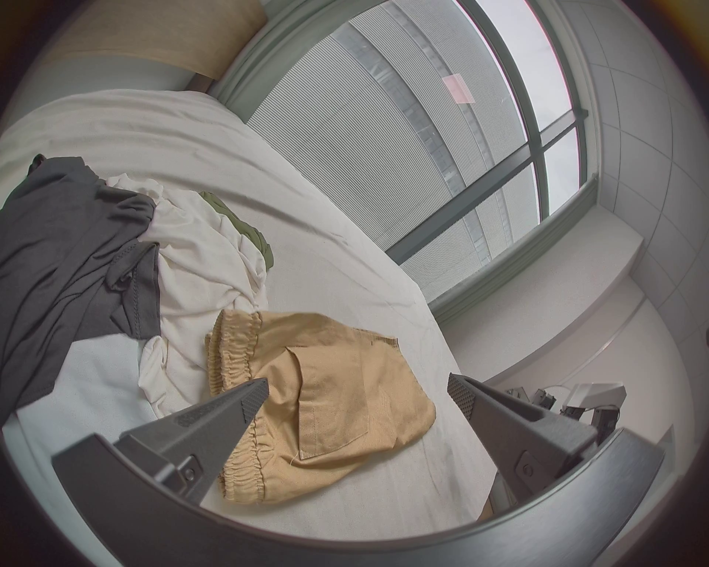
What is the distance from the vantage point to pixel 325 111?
0.819 meters

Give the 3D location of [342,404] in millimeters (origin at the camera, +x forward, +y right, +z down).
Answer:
(200, -13, 141)

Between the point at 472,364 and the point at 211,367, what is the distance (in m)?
2.126

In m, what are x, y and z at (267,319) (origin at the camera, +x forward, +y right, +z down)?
(0.149, -0.072, 0.029)

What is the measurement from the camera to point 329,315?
37.2 cm

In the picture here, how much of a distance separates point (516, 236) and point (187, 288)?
2.271 metres

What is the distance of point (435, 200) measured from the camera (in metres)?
1.310

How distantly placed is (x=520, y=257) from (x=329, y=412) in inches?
86.65

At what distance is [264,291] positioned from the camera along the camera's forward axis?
0.263 meters

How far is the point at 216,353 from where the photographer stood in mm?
122

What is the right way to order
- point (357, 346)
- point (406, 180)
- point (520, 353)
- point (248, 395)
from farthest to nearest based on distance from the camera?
point (520, 353) → point (406, 180) → point (357, 346) → point (248, 395)

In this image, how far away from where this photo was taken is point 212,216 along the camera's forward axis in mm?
226

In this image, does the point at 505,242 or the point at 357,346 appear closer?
the point at 357,346

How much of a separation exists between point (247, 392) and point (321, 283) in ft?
1.138

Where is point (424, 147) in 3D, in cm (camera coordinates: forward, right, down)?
(103.4, 45.7, -88.2)

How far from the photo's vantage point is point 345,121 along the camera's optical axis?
0.872 metres

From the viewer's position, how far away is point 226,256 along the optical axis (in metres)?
0.189

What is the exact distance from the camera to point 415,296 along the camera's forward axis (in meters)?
1.259

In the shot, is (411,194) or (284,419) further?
(411,194)

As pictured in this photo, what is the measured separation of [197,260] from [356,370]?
0.248 metres

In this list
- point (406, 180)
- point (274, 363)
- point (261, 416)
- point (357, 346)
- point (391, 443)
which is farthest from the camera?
point (406, 180)

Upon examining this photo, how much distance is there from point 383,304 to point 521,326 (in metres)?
1.781

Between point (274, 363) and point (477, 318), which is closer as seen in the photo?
point (274, 363)
